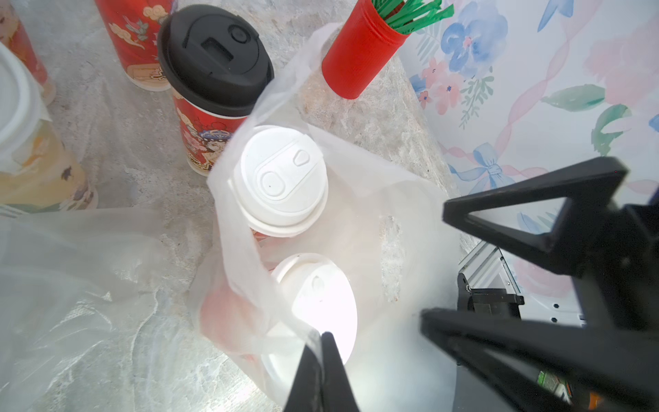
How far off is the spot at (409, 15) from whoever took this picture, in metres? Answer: 0.358
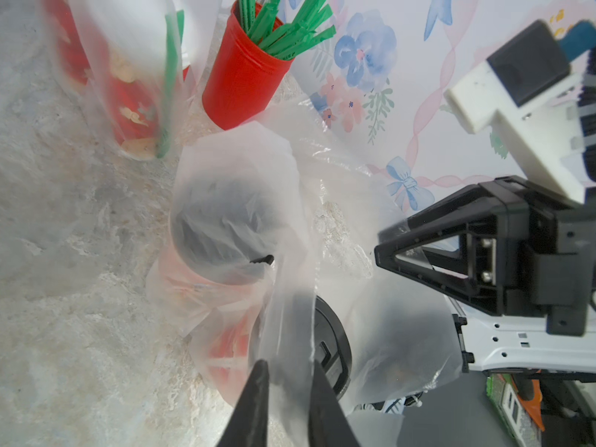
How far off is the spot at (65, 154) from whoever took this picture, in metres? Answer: 0.297
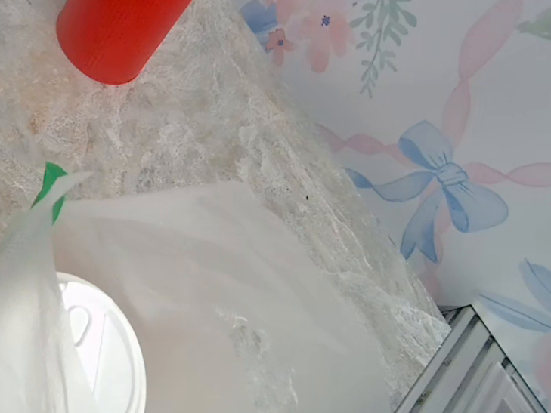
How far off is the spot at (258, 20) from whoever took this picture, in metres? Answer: 0.779
